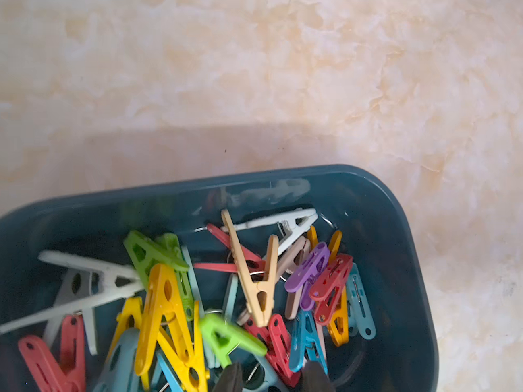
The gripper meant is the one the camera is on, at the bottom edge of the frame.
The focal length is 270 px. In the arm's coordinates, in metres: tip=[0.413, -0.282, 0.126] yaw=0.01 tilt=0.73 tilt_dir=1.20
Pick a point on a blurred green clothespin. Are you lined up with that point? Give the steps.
Blurred green clothespin: pixel (228, 339)
Going straight down, the gripper lands at: (225, 339)
Error right in the picture ≈ 0.002 m
Error up in the picture ≈ 0.000 m
Picture right, in the arm's axes = (cos(yaw), sin(yaw)) = (cos(0.01), sin(0.01)) = (1.000, 0.010)
Picture up, in the arm's axes = (-sin(yaw), cos(yaw)) = (-0.010, 1.000)
Move = error right · picture right + error up · picture up = 0.002 · (1.000, 0.010) + 0.000 · (-0.010, 1.000) = (0.002, 0.000) m
Target = tip + move = (0.413, -0.282) + (0.002, 0.000) = (0.415, -0.282) m
Distance to move = √(0.002² + 0.000²) = 0.002 m
Lined up (within 0.02 m)? 0.002 < 0.02, so yes
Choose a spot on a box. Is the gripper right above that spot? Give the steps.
Box: pixel (393, 288)
Going straight down, the gripper lands at: (225, 339)
Error right in the picture ≈ 0.125 m
Error up in the picture ≈ 0.030 m
Picture right, in the arm's axes = (cos(yaw), sin(yaw)) = (cos(0.01), sin(0.01)) = (1.000, 0.010)
Picture up, in the arm's axes = (-sin(yaw), cos(yaw)) = (-0.010, 1.000)
Move = error right · picture right + error up · picture up = 0.125 · (1.000, 0.010) + 0.030 · (-0.010, 1.000) = (0.125, 0.031) m
Target = tip + move = (0.413, -0.282) + (0.125, 0.031) = (0.538, -0.251) m
Distance to move = √(0.125² + 0.031²) = 0.129 m
Lined up (within 0.02 m)? 0.129 ≥ 0.02, so no
